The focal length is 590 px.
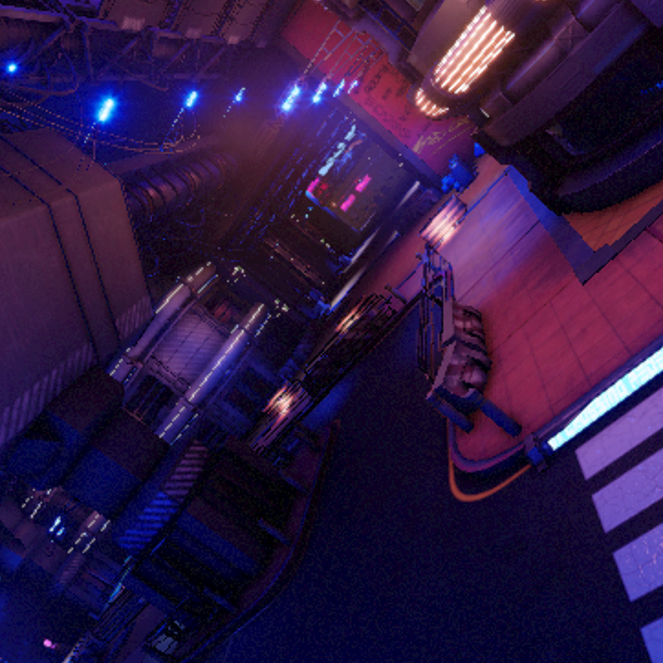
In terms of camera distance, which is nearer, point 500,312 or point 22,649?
point 500,312

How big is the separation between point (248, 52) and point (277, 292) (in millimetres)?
15702

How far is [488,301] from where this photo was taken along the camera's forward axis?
15.6 m

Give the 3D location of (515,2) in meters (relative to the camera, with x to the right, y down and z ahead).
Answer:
(2.98, -5.33, 10.33)

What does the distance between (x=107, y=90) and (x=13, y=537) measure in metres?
30.6

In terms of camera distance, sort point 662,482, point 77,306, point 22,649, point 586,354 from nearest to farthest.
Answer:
1. point 662,482
2. point 586,354
3. point 77,306
4. point 22,649

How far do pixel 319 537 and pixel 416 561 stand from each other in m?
5.04

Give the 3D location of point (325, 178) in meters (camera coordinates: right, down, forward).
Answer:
(-1.02, -18.58, 74.62)

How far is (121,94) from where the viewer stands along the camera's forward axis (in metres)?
38.5

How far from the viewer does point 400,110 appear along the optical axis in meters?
34.0

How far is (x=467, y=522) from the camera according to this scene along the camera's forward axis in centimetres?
941

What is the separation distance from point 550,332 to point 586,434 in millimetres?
3201

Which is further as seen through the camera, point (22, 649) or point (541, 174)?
point (22, 649)

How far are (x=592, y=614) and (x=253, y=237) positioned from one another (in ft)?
134

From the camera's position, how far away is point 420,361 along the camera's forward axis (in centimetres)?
1239

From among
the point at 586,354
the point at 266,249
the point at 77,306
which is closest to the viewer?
the point at 586,354

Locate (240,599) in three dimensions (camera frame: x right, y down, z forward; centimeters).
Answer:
(-253, 744, 1548)

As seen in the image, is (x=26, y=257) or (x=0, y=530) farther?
(x=0, y=530)

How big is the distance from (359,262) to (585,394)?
40977 mm

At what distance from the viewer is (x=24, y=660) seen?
120 ft

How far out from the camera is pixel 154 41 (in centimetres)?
2326

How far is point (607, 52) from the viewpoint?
1096 centimetres

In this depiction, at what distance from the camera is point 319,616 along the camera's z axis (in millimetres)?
11378
